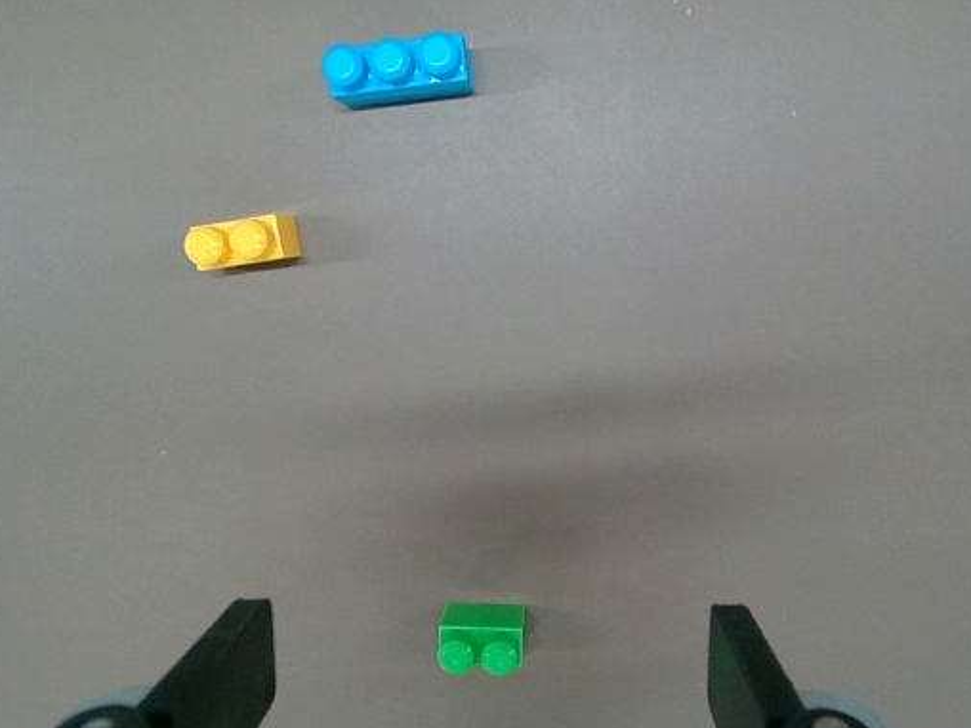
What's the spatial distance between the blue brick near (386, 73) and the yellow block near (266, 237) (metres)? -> 0.136 metres
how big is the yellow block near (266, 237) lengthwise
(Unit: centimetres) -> 7.3 centimetres
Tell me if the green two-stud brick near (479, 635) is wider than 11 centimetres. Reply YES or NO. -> NO
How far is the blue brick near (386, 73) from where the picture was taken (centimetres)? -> 47.9 centimetres
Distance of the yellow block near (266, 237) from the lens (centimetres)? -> 50.0 centimetres
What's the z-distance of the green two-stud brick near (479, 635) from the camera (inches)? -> 21.3 inches
